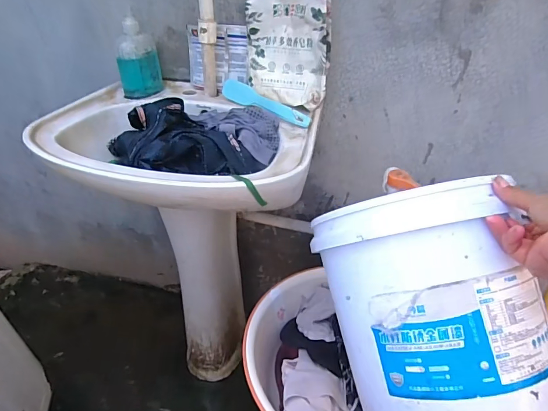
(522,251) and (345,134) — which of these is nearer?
(522,251)

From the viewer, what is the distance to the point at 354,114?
0.774 metres

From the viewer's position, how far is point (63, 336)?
1.155 m

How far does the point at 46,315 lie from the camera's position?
1196 mm

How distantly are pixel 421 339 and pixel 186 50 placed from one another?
0.678 meters

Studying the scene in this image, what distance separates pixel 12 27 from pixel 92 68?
21.1cm

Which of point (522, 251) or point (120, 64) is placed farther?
point (120, 64)

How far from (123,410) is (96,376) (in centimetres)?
14.3

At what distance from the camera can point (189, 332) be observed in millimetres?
957

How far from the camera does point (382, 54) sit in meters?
0.700

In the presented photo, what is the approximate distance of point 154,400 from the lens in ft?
3.258

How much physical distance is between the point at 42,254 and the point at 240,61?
1103mm

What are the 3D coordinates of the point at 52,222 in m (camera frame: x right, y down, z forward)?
(-0.742, 0.058, 1.201)

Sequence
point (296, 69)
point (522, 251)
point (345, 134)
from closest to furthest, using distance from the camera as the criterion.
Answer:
point (522, 251), point (296, 69), point (345, 134)

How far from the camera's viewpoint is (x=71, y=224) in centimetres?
118.7

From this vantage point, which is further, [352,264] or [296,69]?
[296,69]

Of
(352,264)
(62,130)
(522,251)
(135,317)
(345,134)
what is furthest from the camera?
(135,317)

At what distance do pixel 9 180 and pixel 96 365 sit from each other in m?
0.656

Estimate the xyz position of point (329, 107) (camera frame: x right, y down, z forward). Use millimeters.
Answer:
(113, -199, 774)

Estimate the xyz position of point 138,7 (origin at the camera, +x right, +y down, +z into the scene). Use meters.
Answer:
(-0.271, -0.397, 0.731)

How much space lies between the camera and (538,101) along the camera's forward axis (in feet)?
2.247

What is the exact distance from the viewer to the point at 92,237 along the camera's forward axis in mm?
1216

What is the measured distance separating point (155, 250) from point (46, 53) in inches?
24.29
